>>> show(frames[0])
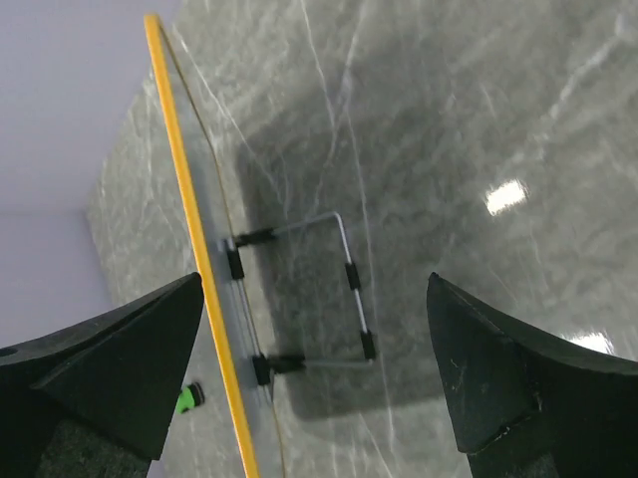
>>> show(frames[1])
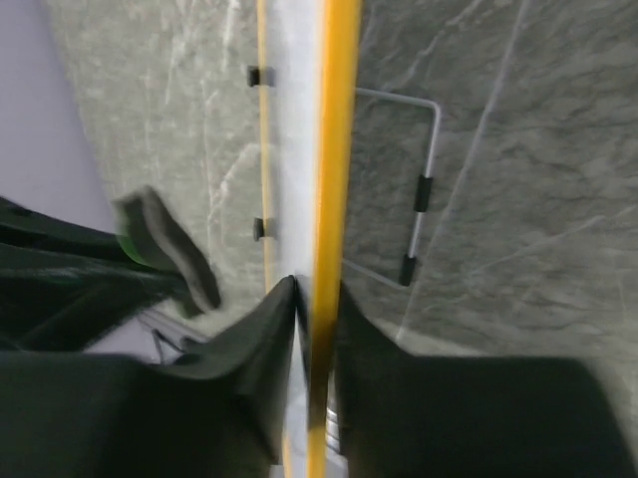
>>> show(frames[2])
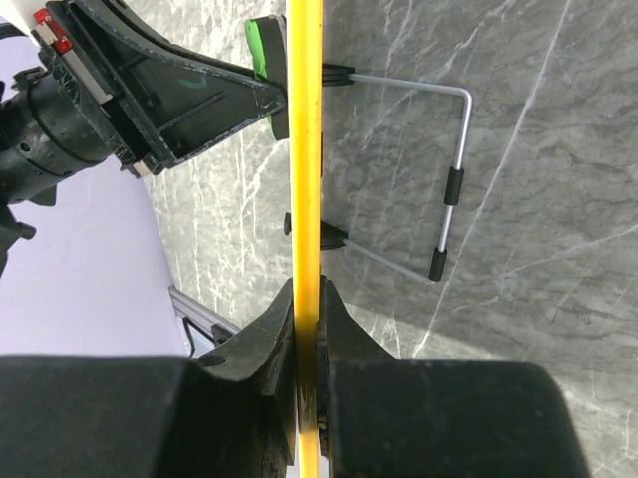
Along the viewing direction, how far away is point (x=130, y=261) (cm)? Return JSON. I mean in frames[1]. {"estimate_cm": 18.9}
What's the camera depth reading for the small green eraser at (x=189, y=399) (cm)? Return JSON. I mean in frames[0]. {"estimate_cm": 60.8}
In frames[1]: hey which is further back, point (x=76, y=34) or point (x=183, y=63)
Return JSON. {"estimate": "point (x=76, y=34)"}
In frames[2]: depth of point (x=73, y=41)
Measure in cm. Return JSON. {"estimate_cm": 20.2}
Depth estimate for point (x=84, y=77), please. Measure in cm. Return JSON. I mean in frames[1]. {"estimate_cm": 60.1}
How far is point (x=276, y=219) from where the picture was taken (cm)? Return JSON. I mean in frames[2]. {"estimate_cm": 46.2}
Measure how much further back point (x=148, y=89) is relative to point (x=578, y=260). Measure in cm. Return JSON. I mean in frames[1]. {"estimate_cm": 25.2}
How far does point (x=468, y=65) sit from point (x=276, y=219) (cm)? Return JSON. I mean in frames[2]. {"estimate_cm": 27.6}
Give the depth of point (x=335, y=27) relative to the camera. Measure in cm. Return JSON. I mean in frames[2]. {"estimate_cm": 30.9}
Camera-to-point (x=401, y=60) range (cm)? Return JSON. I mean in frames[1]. {"estimate_cm": 26.7}
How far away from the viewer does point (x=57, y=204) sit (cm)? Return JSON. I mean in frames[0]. {"estimate_cm": 84.6}
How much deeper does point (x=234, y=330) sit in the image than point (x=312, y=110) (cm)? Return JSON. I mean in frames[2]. {"estimate_cm": 57.8}
